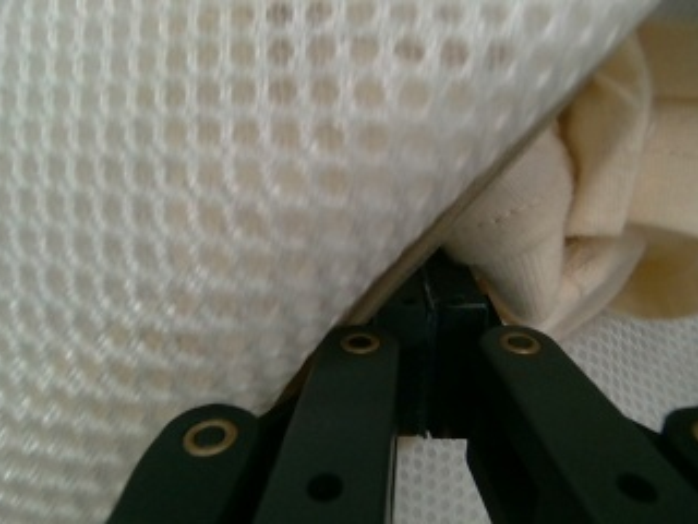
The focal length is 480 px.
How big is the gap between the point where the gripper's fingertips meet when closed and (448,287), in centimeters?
2.2

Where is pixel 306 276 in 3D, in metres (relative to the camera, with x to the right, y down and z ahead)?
(-0.009, 0.003, 0.096)

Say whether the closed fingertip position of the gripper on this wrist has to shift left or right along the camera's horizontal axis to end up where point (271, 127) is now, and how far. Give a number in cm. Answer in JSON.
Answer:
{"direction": "left", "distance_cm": 2.8}

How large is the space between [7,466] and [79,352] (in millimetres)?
32

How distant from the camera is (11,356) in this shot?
4.34 inches

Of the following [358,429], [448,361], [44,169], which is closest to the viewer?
[358,429]

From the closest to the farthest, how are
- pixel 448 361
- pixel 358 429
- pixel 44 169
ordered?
1. pixel 358 429
2. pixel 448 361
3. pixel 44 169

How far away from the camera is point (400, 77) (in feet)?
0.28

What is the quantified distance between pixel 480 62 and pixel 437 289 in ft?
0.14

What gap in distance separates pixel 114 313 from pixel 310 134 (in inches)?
2.27

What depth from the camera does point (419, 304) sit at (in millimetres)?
85

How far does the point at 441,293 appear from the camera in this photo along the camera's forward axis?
0.09 metres

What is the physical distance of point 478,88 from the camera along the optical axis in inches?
3.35

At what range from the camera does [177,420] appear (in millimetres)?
62

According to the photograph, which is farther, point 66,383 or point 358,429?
point 66,383

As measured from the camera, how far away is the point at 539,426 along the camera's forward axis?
0.06 meters

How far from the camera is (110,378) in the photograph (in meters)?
0.10

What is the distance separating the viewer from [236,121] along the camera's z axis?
0.308ft

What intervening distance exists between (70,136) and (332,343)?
0.07 meters

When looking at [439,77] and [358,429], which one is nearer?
[358,429]

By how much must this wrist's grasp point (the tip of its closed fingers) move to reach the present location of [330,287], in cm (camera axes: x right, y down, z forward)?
(-1.7, 0.3, -2.0)

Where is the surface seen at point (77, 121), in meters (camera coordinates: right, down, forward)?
(-0.058, -0.030, 0.103)

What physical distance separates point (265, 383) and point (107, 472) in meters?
0.04

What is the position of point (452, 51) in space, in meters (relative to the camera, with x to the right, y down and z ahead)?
(0.019, -0.038, 0.084)

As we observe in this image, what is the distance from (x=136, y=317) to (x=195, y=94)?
4.8cm

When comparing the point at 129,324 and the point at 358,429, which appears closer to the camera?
the point at 358,429

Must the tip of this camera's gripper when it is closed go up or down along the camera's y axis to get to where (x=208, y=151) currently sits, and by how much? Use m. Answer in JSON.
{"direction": "up", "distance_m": 0.024}
